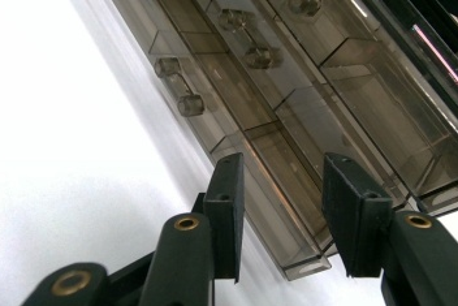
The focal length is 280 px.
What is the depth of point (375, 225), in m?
0.07
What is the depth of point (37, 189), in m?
0.11
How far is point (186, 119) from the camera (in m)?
0.16
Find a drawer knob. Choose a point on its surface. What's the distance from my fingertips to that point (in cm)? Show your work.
Where the fingertips would meet: at (281, 177), depth ≈ 11.2 cm
Drawer knob: at (191, 103), depth ≈ 14.3 cm
Forward = object depth − fingertip depth = 14.3 − 11.2 = 3.1 cm
Right of the fingertips ≈ -4.3 cm
Down from the fingertips ≈ -3.5 cm
Distance = √(forward² + right² + down²) = √(3.1² + (-4.3)² + (-3.5)²) = 6.4 cm
